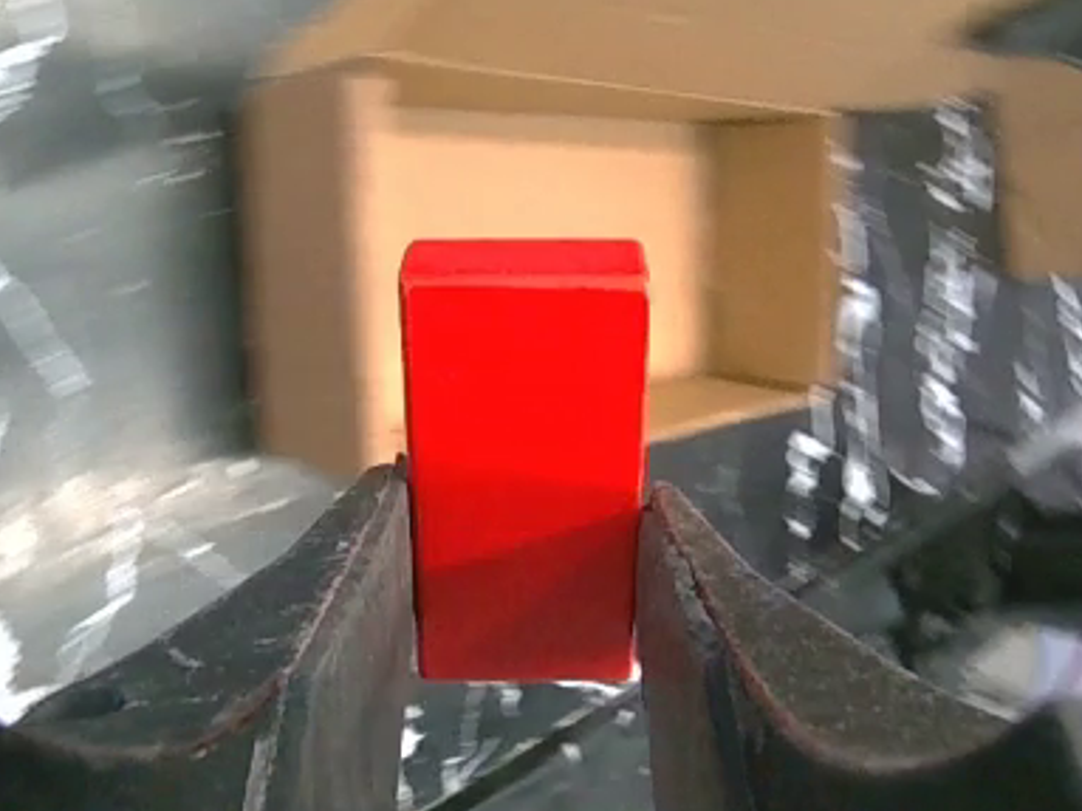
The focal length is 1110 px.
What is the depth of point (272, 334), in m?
0.270
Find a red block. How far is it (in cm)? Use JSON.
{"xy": [524, 334], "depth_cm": 12.4}
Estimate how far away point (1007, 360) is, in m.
0.558
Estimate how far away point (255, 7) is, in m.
0.274
